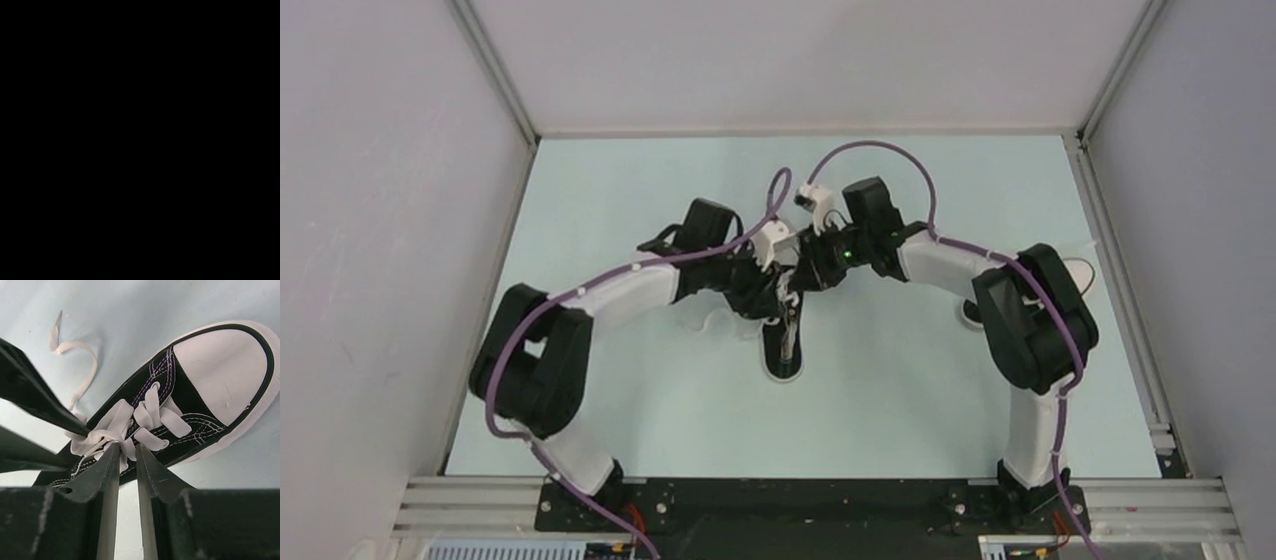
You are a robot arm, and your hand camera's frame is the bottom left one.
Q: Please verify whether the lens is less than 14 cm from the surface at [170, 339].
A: no
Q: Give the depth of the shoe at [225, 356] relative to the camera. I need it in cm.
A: The shoe at [225, 356] sits about 14.3 cm away.
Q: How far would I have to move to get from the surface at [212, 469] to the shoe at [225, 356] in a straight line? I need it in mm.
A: 89 mm
